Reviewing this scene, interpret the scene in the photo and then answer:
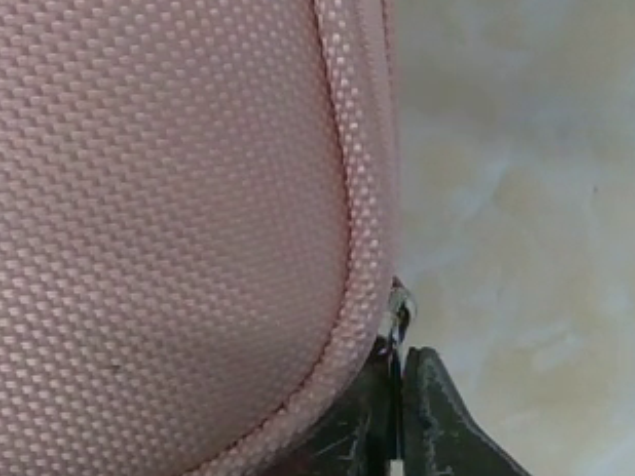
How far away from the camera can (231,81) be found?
109 millimetres

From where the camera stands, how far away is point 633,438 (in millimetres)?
248

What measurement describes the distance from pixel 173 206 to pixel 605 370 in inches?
6.62

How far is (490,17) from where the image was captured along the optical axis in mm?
209

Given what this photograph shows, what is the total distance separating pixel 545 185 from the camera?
0.223 meters

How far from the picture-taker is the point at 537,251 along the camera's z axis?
0.226 metres

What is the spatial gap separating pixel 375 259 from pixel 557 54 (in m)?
0.123

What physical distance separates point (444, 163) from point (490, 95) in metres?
0.020

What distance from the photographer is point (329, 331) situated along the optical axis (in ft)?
0.389

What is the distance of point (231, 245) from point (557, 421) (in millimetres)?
157

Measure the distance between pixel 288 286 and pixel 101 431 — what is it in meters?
0.029

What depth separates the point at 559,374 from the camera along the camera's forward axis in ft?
0.777

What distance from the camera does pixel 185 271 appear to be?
11.1 centimetres

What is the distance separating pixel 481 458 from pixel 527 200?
0.447ft

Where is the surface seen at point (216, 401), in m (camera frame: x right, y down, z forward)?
(-0.012, 0.020, 0.113)

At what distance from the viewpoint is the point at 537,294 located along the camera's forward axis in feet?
0.751

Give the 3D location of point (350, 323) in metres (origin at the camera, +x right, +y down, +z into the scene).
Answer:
(0.005, 0.011, 0.117)

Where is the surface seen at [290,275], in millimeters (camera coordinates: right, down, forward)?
(-3, 5, 115)
